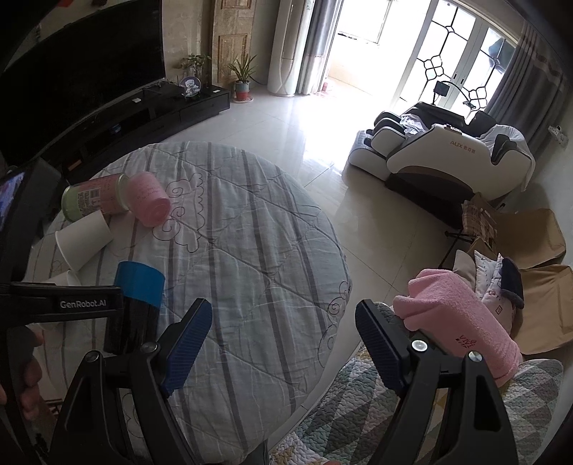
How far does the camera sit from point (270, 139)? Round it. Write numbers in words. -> One hundred sixty-one centimetres
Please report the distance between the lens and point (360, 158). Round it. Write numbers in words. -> One hundred forty-seven centimetres
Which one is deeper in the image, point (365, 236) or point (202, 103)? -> Point (202, 103)
